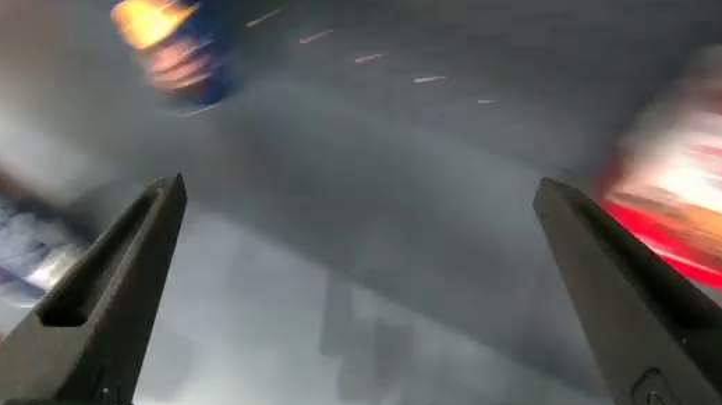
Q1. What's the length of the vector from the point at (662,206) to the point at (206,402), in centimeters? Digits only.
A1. 32.3

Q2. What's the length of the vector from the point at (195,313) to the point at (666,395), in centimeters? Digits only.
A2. 28.9

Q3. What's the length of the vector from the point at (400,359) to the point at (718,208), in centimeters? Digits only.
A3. 22.4

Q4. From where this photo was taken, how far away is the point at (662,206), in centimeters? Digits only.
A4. 31.1

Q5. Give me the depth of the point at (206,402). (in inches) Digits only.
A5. 11.1

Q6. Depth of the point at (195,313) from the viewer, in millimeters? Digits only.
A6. 311

